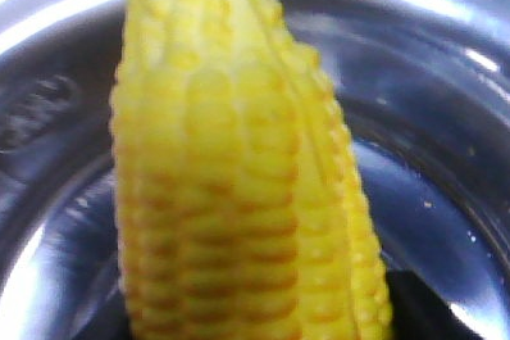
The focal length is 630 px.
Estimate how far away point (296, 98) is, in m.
0.09
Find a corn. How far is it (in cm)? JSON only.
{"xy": [254, 289], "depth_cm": 8.4}
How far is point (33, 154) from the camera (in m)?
0.17
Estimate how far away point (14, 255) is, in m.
0.19
